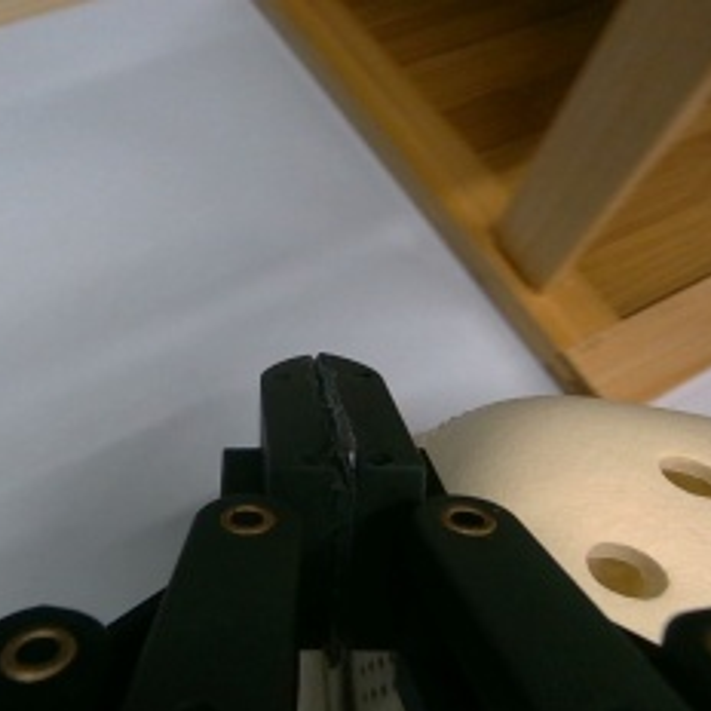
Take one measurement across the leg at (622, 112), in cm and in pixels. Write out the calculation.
True span ≈ 2.2 cm
Edge pixels: (580, 78), (668, 149)
Span in the image = √((668 − 580)² + (149 − 78)²) = 113 px
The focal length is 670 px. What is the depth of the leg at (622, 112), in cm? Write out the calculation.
Depth = focal length × true span ÷ span in the image = 670 × 2.2 ÷ 113 = 13.0 cm
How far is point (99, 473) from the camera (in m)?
0.151
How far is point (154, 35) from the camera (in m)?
0.216
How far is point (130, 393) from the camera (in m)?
0.160
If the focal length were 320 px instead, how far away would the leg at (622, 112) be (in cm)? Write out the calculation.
Depth = focal length × true span ÷ span in the image = 320 × 2.2 ÷ 113 = 6.2 cm
